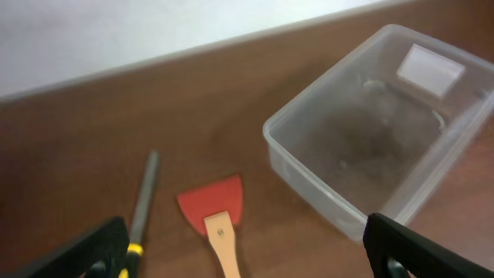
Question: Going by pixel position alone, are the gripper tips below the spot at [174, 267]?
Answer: No.

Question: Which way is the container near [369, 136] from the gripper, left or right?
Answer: Should be right.

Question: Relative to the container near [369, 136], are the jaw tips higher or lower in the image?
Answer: In the image, the jaw tips appear lower than the container near [369, 136].

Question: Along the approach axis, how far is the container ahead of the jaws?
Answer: Around 305mm forward.

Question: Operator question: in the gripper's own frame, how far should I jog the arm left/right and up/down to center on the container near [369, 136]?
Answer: Go 202mm right and 106mm down.

